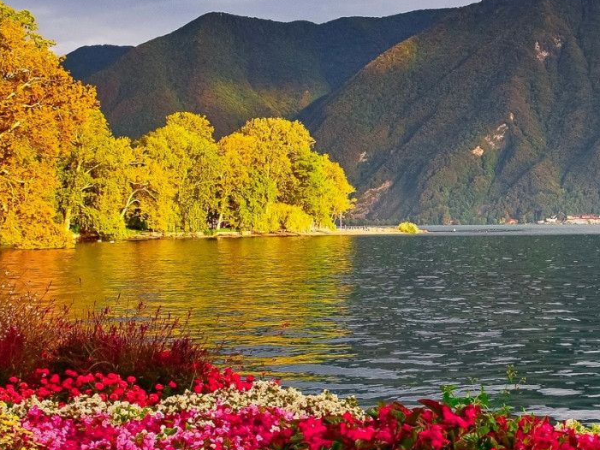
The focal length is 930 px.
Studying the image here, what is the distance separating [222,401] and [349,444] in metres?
4.43

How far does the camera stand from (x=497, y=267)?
61.7 meters

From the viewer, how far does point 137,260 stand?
209 feet

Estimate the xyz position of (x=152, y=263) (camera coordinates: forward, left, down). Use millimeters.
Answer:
(59765, 9063, 2489)

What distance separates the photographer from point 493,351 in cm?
2322

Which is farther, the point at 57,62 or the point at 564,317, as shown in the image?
the point at 57,62

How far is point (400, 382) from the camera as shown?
62.6 feet

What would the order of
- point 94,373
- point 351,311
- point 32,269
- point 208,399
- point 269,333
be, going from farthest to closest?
point 32,269, point 351,311, point 269,333, point 94,373, point 208,399

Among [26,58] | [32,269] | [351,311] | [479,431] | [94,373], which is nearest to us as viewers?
[479,431]

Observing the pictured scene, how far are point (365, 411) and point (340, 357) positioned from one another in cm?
816

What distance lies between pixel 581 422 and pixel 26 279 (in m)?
34.3

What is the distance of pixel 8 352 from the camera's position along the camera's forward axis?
48.4 ft

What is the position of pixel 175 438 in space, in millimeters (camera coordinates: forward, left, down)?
(9244, 1200, 2096)

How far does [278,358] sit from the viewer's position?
2248cm

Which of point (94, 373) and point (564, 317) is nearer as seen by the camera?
point (94, 373)

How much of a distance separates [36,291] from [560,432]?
106 ft

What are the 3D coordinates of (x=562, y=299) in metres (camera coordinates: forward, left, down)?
(36.59, -10.63, 3.03)

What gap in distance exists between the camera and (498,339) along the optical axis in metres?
25.4

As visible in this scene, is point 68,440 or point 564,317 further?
point 564,317

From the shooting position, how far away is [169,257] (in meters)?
67.2

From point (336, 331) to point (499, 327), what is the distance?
5057 mm

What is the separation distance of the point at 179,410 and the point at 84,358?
3.70 metres

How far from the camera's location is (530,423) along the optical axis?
850 centimetres
